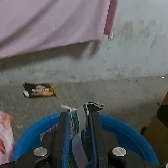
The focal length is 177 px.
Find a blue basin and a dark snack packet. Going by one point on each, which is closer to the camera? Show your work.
Blue basin: pixel (137, 139), depth ≈ 33.9 cm
Dark snack packet: pixel (39, 90), depth ≈ 116.2 cm
Depths: 33.9 < 116.2
Answer: blue basin
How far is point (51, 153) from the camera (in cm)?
7.9
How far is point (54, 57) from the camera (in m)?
1.181
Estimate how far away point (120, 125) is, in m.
0.370
